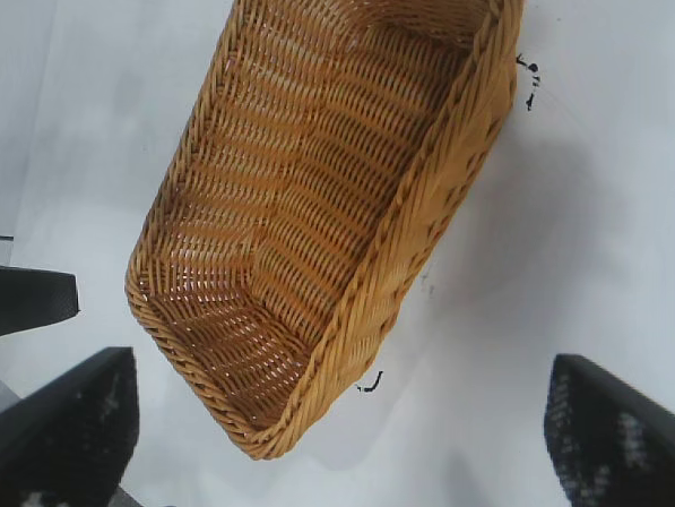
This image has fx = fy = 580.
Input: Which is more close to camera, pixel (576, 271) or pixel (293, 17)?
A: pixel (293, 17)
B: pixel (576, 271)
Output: B
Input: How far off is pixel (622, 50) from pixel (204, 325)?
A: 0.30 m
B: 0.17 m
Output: A
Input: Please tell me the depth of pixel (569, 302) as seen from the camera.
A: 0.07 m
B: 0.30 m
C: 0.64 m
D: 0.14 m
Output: B
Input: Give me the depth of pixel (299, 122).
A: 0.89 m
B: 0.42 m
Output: B
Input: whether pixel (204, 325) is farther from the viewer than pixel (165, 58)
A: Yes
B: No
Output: B
